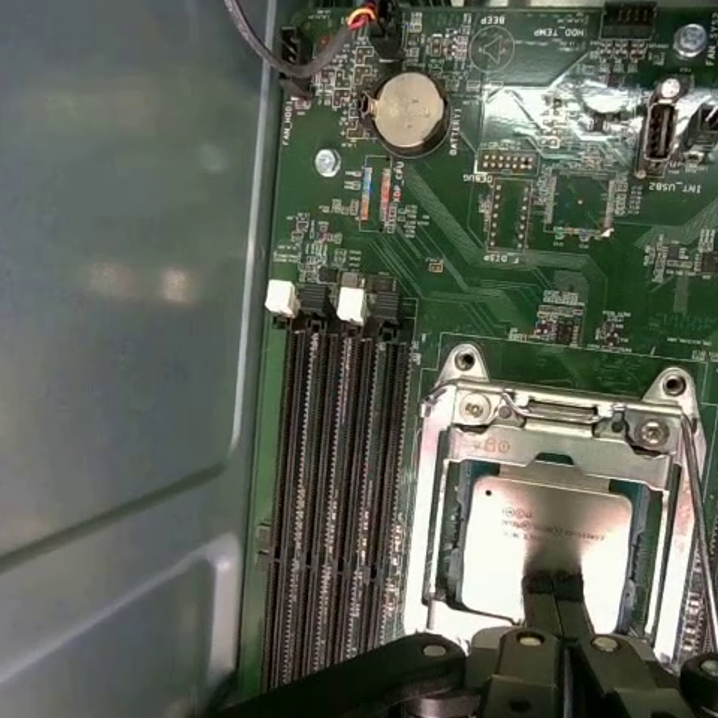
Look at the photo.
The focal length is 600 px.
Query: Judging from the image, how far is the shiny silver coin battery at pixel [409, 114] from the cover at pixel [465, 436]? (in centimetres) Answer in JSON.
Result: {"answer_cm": 8.8}
